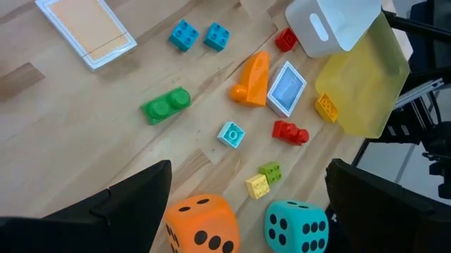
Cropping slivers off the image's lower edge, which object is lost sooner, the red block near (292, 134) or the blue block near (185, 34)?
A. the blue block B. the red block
B
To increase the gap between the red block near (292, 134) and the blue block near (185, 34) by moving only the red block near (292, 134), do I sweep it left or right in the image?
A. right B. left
A
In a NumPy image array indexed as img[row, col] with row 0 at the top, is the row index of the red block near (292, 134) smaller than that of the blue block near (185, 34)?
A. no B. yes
A
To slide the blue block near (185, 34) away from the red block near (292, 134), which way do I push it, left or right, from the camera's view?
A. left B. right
A
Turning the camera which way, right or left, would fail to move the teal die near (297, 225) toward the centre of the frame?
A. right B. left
B
